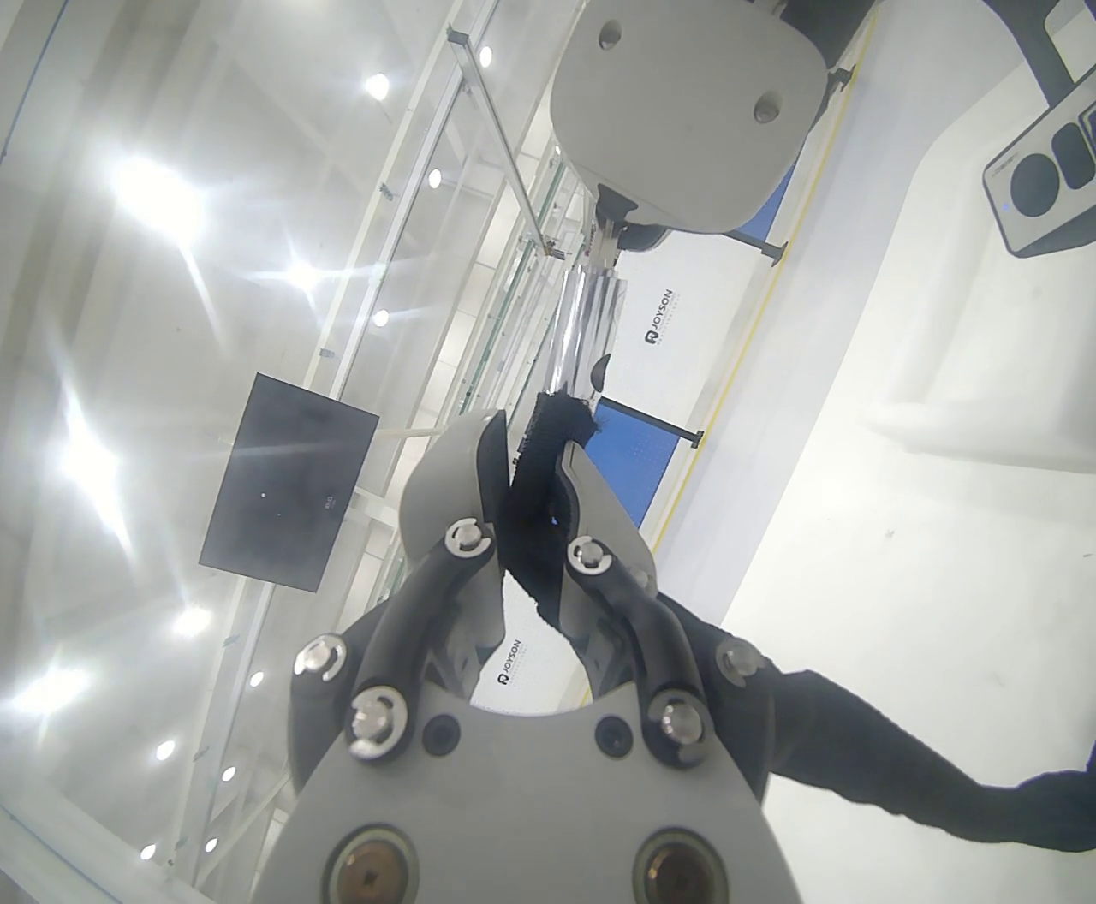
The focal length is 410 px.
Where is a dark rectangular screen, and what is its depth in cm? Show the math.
Position in the image: (287, 483)
Edges: (252, 578), (318, 394)
Apparent span = sqrt((318 - 252)**2 + (578 - 394)**2) = 195 px
Actual span ~ 148.7 cm
Distance from the camera = focal length * actual span / apparent span = 410 * 148.7 / 195 = 312.7 cm
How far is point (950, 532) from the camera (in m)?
0.257
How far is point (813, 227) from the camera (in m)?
2.551
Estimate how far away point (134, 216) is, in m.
2.874
